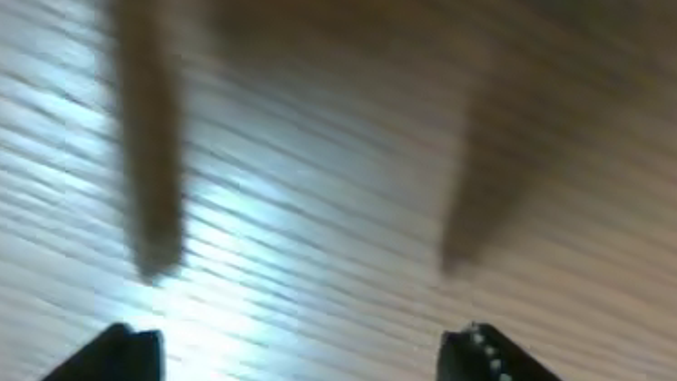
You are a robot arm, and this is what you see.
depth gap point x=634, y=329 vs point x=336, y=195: 2.3 centimeters
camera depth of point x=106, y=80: 8.5 centimeters
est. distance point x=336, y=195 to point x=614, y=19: 5.0 centimeters
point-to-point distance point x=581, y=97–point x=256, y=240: 5.8 centimeters
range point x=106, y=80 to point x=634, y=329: 10.9 centimeters
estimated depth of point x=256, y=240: 10.2 centimeters
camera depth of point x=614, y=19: 8.8 centimeters
